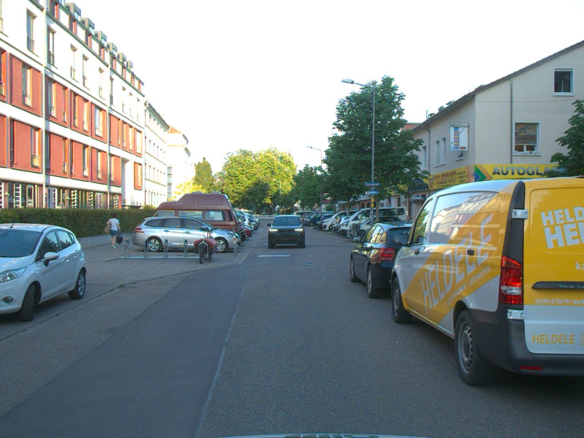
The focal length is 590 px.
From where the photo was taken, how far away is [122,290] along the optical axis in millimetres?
13833

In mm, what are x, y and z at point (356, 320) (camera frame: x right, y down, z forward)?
(981, 1465, 8906)

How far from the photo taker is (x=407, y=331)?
321 inches

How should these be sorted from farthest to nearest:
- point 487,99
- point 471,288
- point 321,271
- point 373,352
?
point 487,99, point 321,271, point 373,352, point 471,288

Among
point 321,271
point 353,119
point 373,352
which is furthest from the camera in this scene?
point 353,119

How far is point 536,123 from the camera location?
33.0 meters

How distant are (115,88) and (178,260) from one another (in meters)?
39.1

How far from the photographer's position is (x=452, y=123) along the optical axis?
36.9 m

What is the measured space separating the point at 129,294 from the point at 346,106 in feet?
86.8

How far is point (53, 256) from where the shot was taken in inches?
401

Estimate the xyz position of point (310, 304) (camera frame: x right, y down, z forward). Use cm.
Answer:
(32, 145, 1056)

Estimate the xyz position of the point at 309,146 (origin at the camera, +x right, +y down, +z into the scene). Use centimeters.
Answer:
(193, -751, 6436)

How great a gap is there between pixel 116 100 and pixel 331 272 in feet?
149

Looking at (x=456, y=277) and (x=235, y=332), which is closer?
(x=456, y=277)

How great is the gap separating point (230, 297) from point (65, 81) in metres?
36.3

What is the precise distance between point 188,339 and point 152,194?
69331 mm

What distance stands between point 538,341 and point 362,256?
646 centimetres

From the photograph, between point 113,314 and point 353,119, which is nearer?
point 113,314

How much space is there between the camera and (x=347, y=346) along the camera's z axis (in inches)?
282

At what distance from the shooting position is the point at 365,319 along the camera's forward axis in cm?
907

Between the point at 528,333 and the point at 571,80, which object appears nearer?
the point at 528,333

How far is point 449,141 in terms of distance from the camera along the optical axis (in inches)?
1491

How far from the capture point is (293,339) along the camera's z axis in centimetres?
748
